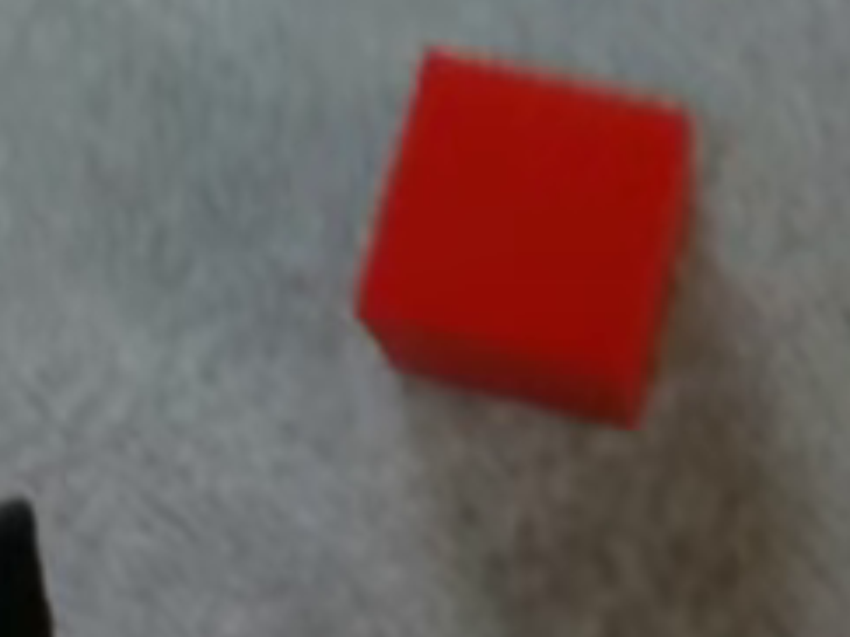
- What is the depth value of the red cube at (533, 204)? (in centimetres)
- 29.5cm
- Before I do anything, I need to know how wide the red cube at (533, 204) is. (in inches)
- 1.6in
